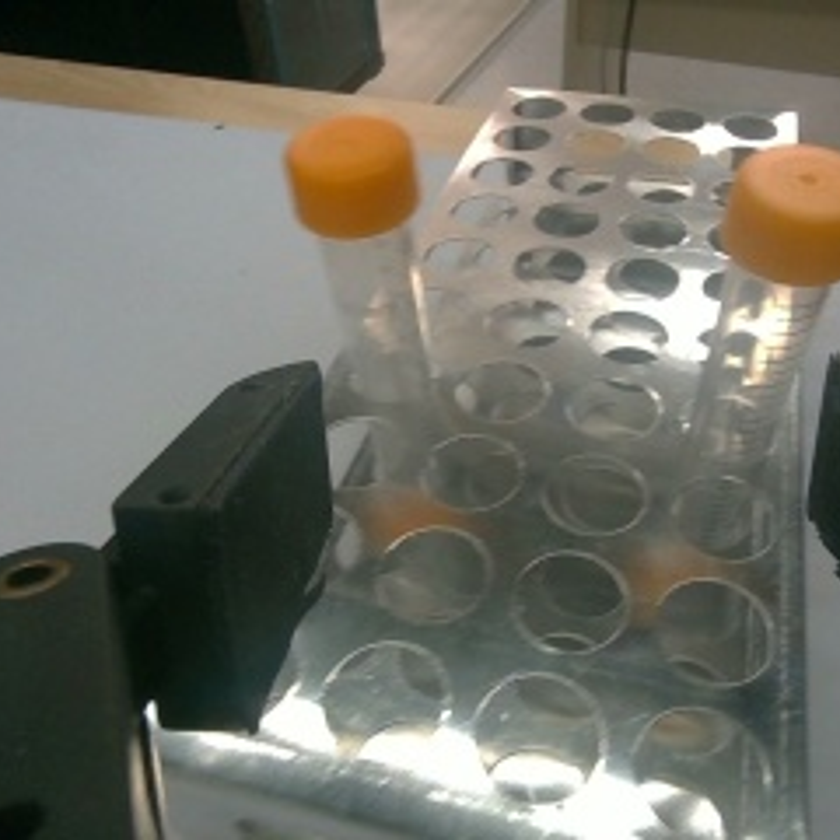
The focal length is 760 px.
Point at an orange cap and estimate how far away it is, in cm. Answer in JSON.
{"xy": [351, 159], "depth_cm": 12.0}
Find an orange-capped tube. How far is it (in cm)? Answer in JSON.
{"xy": [803, 194], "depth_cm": 10.8}
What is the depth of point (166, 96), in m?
0.492
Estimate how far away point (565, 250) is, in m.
0.202
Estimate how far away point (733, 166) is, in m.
0.233
